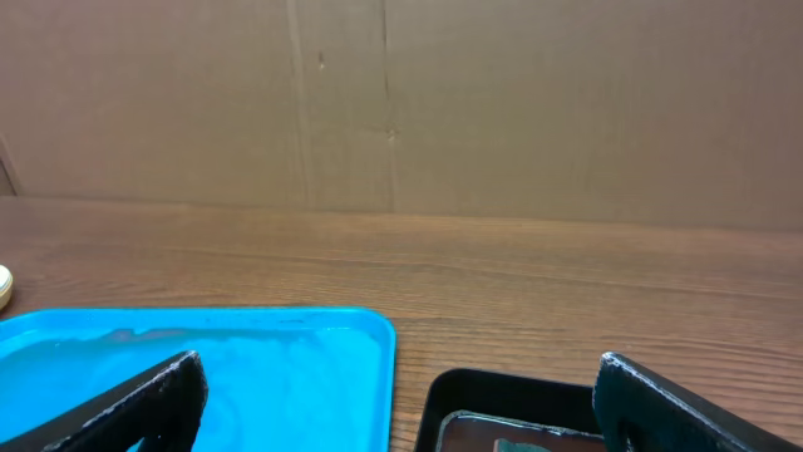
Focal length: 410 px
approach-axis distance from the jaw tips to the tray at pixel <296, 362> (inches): 8
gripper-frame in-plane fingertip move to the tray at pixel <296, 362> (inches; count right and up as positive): -3, -7
